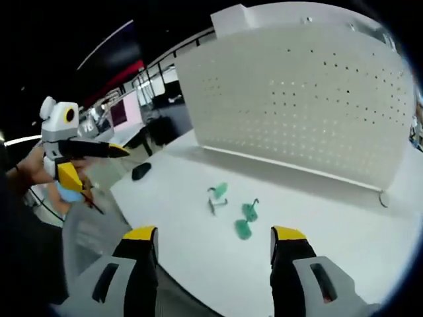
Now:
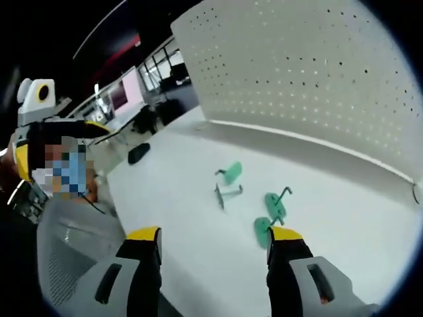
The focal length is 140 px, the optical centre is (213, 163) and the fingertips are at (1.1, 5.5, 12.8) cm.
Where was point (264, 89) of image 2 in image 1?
[252, 118]
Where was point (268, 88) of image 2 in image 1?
[256, 118]
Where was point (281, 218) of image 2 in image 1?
[252, 220]
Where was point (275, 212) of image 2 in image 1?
[249, 216]
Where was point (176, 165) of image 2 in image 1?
[175, 183]
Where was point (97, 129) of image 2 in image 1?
[118, 150]
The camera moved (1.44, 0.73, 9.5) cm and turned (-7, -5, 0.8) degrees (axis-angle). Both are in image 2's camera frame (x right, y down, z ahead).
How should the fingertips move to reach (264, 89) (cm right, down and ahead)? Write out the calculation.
Same point in image 1: (252, 118)
Lens distortion: too large to triangulate
Estimated depth ≈ 25.6 cm
Right of the camera ≈ 10.7 cm
Down from the camera ≈ -15.8 cm
Offset = (right, down, depth) - fingertips = (10.7, -15.8, 25.6) - (1.1, 5.5, 12.8) = (9.6, -21.3, 12.8) cm
If I closed now, would that point be between the fingertips? no
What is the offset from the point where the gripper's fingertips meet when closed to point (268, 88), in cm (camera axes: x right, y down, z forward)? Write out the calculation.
Same point in image 1: (256, 118)
Lens distortion: too large to triangulate
Estimated depth ≈ 24.9 cm
Right of the camera ≈ 11.4 cm
Down from the camera ≈ -15.7 cm
Offset = (right, down, depth) - fingertips = (11.4, -15.7, 24.9) - (1.1, 5.5, 12.8) = (10.3, -21.2, 12.1) cm
If I closed now, would that point be between the fingertips? no
